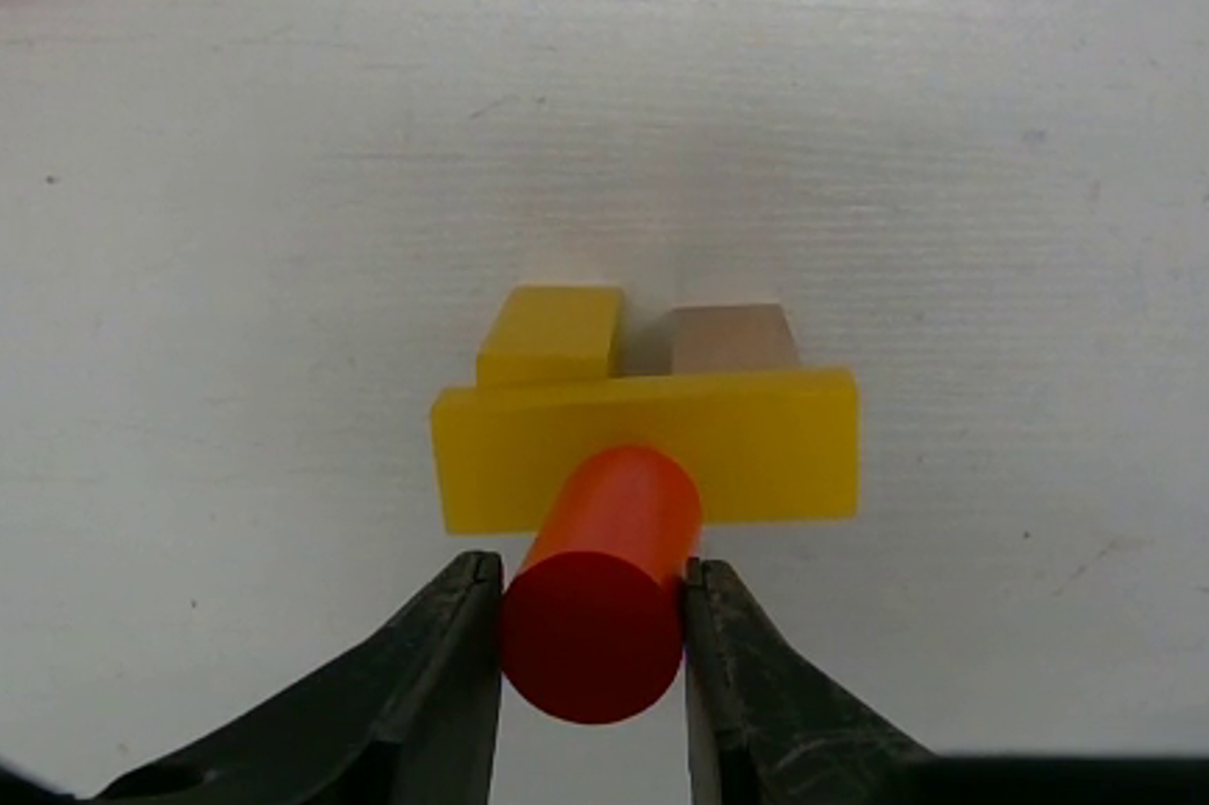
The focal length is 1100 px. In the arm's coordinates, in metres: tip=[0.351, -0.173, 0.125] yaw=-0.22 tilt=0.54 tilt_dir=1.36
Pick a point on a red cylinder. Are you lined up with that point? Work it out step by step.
Red cylinder: pixel (589, 616)
Going straight down, the gripper lands at: (594, 582)
Gap right in the image ≈ -0.001 m
Gap up in the image ≈ 0.003 m
Image right, in the arm's axes = (cos(yaw), sin(yaw)) = (cos(-0.22), sin(-0.22)) = (0.976, -0.218)
Image up, in the arm's axes = (-sin(yaw), cos(yaw)) = (0.218, 0.976)
Move = gap right · image right + gap up · image up = -0.001 · (0.976, -0.218) + 0.003 · (0.218, 0.976) = (0.000, 0.003) m
New position = tip + move = (0.351, -0.173) + (0.000, 0.003) = (0.351, -0.170) m
Length of the move = √(0.000² + 0.003²) = 0.003 m
Lined up (within 0.02 m)? 0.003 < 0.02, so yes
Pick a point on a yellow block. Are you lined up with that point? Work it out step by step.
Yellow block: pixel (770, 441)
Going straight down, the gripper lands at: (594, 582)
Gap right in the image ≈ 0.028 m
Gap up in the image ≈ 0.003 m
Image right, in the arm's axes = (cos(yaw), sin(yaw)) = (cos(-0.22), sin(-0.22)) = (0.976, -0.218)
Image up, in the arm's axes = (-sin(yaw), cos(yaw)) = (0.218, 0.976)
Move = gap right · image right + gap up · image up = 0.028 · (0.976, -0.218) + 0.003 · (0.218, 0.976) = (0.028, -0.003) m
New position = tip + move = (0.351, -0.173) + (0.028, -0.003) = (0.379, -0.176) m
Length of the move = √(0.028² + (-0.003)²) = 0.028 m
Lined up (within 0.02 m)? 0.028 ≥ 0.02, so no
